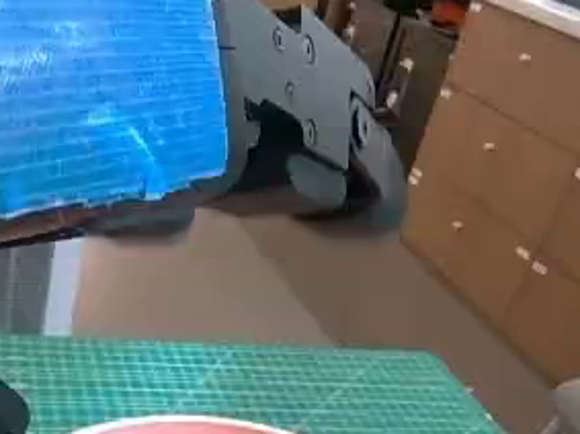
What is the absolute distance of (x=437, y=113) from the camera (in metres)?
2.729

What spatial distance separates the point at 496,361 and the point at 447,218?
55.8cm

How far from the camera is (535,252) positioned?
2.250m

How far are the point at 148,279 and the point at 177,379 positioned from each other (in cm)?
165.1

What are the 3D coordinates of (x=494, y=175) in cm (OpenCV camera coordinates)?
(59.8, -11.6, 244.3)

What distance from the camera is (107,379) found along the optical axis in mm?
486

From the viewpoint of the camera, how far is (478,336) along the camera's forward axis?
2.326 m

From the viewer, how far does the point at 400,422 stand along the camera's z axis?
1.748ft

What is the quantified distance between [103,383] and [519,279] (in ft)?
6.434

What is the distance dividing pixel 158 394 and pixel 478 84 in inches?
88.10

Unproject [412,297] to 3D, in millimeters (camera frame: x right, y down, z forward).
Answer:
(369, 248, 2453)

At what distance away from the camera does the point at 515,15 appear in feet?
8.064

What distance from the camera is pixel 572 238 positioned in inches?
84.23

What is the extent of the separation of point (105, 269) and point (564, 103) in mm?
1293

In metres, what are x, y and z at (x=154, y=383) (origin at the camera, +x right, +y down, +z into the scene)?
(-0.085, 0.105, 0.495)

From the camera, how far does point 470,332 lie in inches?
92.10

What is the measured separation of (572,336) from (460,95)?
0.900 metres

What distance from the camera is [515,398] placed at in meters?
2.049
